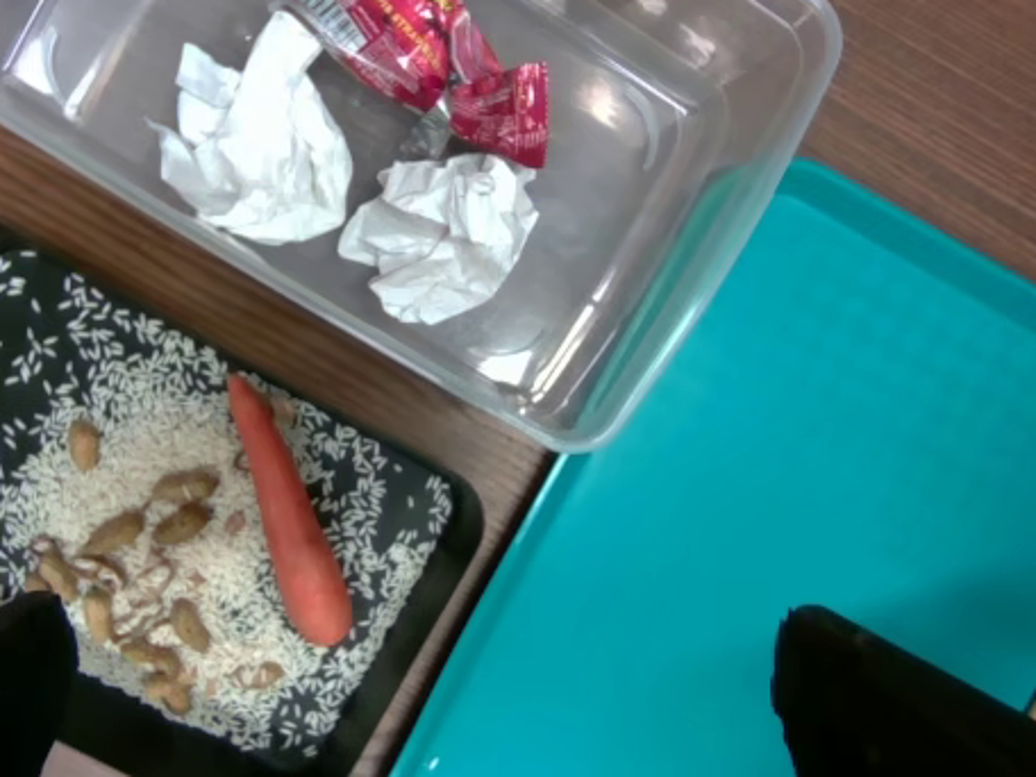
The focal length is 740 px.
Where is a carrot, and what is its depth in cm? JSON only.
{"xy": [312, 578], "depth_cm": 32.8}
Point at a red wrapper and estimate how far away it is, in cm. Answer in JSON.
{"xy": [382, 7], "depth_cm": 31.7}
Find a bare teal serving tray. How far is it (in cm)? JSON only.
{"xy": [875, 462], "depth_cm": 36.8}
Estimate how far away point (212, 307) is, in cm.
35.1
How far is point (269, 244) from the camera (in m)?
0.337
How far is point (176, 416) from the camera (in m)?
0.348
